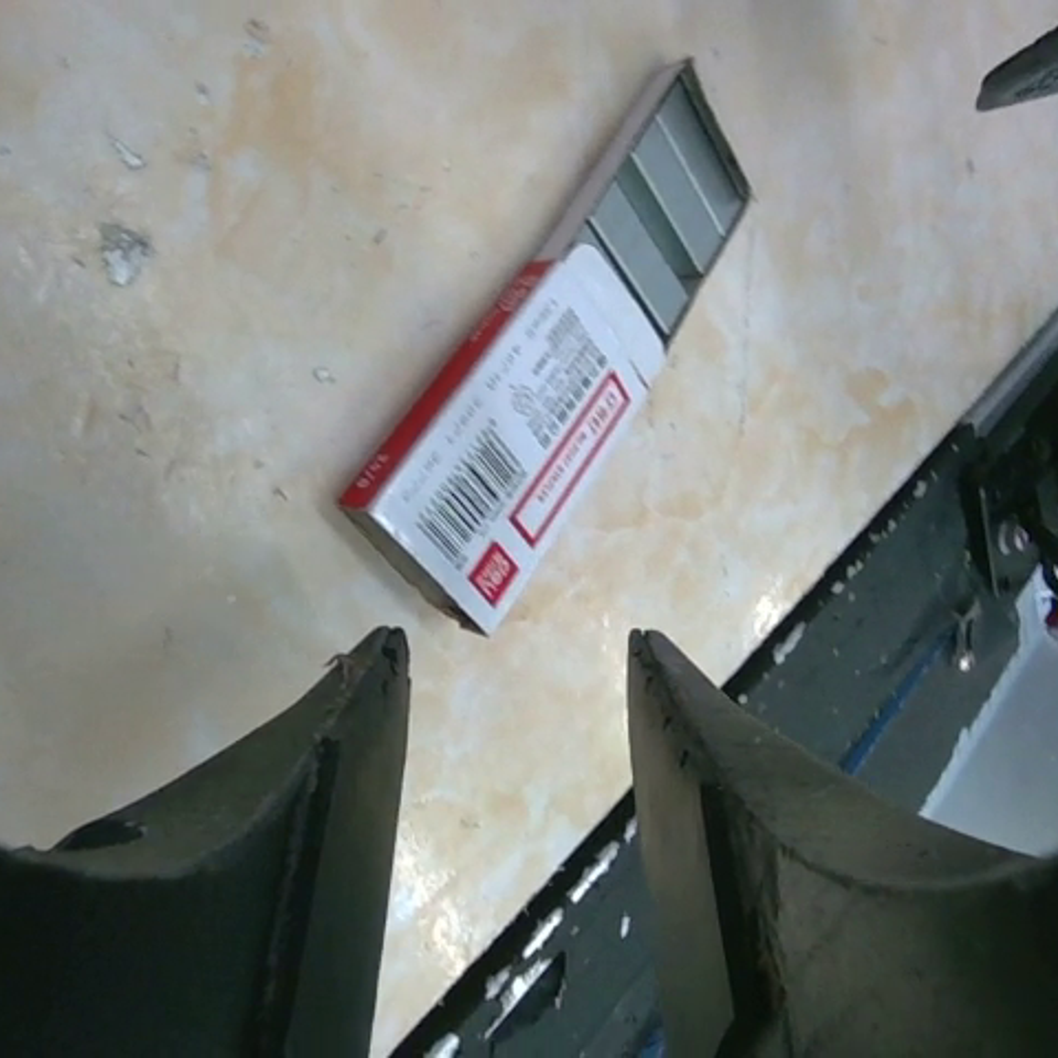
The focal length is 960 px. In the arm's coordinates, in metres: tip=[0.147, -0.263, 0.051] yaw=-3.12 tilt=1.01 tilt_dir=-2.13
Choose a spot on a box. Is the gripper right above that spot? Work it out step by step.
Box: at (463, 494)
Spot straight below the gripper: (361, 614)
Gap right in the picture ≈ 0.016 m
Gap up in the picture ≈ 0.024 m
Picture right, in the arm's axes = (cos(yaw), sin(yaw)) = (cos(-3.12), sin(-3.12)) = (-1.000, -0.022)
Picture up, in the arm's axes = (-sin(yaw), cos(yaw)) = (0.022, -1.000)
Move = gap right × picture right + gap up × picture up = 0.016 × (-1.000, -0.022) + 0.024 × (0.022, -1.000) = (-0.015, -0.024) m
New position = tip + move = (0.147, -0.263) + (-0.015, -0.024) = (0.132, -0.287) m
Distance to move = √((-0.015)² + (-0.024)²) = 0.028 m
Lined up (within 0.02 m)? 0.028 ≥ 0.02, so no
